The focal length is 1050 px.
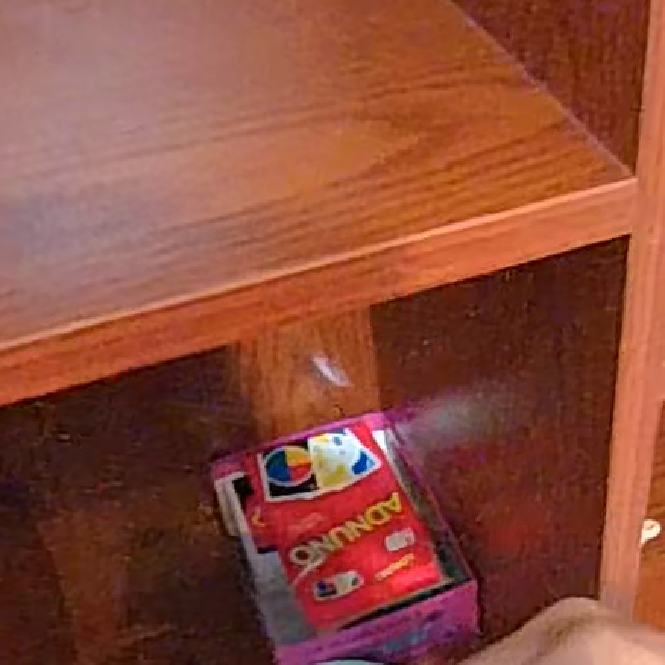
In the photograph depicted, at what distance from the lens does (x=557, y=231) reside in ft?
1.012

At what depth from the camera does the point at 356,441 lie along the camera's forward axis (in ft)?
2.358

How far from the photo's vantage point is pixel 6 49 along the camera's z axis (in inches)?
21.04

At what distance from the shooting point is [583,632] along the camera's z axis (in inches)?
8.69

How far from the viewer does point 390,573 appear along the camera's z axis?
63.5 centimetres

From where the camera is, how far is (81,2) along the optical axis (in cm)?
53.7

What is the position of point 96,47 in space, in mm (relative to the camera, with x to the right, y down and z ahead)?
(-107, -130, 545)

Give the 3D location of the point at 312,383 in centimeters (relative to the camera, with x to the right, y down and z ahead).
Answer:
(-1.3, 3.6, 73.5)

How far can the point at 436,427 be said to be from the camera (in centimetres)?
73.2

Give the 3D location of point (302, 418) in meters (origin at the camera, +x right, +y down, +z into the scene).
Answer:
(-0.019, 0.061, 0.740)

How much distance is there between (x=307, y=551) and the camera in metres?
0.647

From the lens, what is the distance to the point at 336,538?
0.656 metres

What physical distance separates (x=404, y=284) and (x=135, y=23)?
0.297 metres

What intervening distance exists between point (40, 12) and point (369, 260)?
30.2 centimetres
